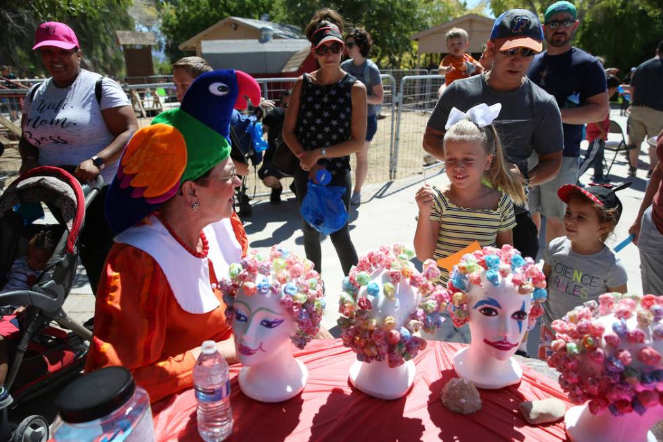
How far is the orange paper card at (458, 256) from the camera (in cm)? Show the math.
Edges: (439, 267), (481, 246)
True size ~ 19.4 cm
Size in pixels = sqrt((481 - 439)**2 + (267 - 246)**2) = 47 px
Focal length ~ 450 px
Depth = focal length * true size / size in pixels = 450 * 19.4 / 47 = 185.7 cm
